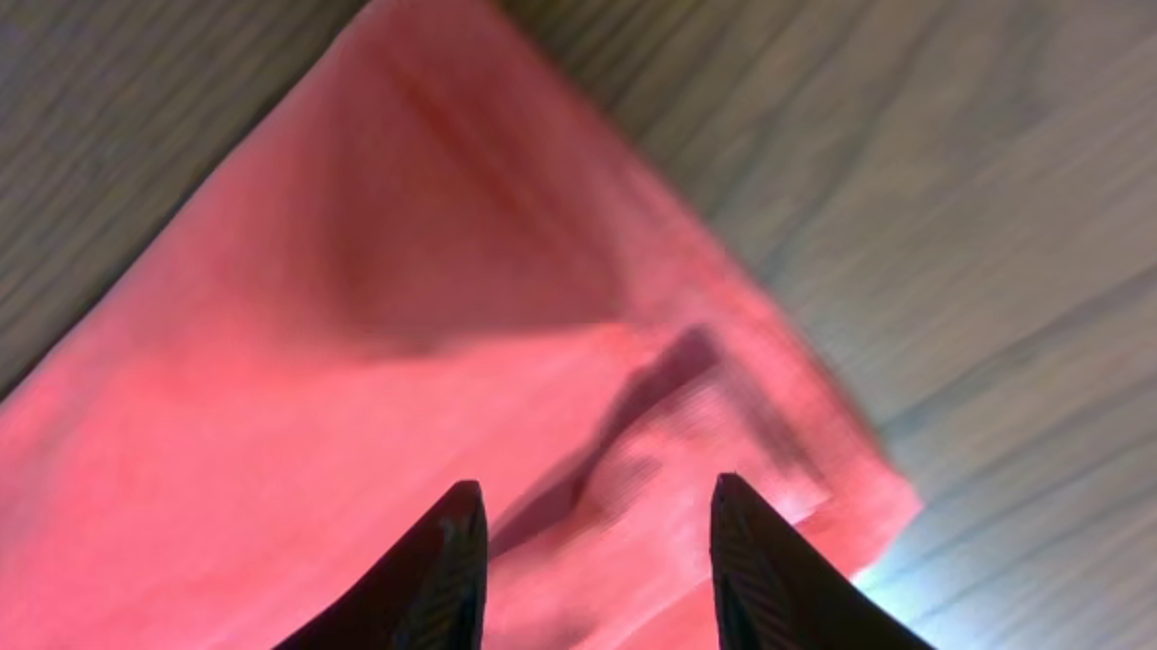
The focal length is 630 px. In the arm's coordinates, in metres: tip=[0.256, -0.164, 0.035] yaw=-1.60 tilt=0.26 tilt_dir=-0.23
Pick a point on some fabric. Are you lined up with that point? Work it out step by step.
Fabric: pixel (429, 308)
Spot straight below the gripper: (584, 425)
Gap right in the image ≈ -0.033 m
Gap up in the image ≈ 0.026 m
Image right, in the arm's axes = (cos(yaw), sin(yaw)) = (cos(-1.60), sin(-1.60)) = (-0.029, -1.000)
Image up, in the arm's axes = (-sin(yaw), cos(yaw)) = (1.000, -0.029)
Move = gap right × image right + gap up × image up = -0.033 × (-0.029, -1.000) + 0.026 × (1.000, -0.029) = (0.027, 0.032) m
Target = tip + move = (0.256, -0.164) + (0.027, 0.032) = (0.283, -0.132) m
Length of the move = √(0.027² + 0.032²) = 0.042 m
Lined up (within 0.02 m)? 0.042 ≥ 0.02, so no
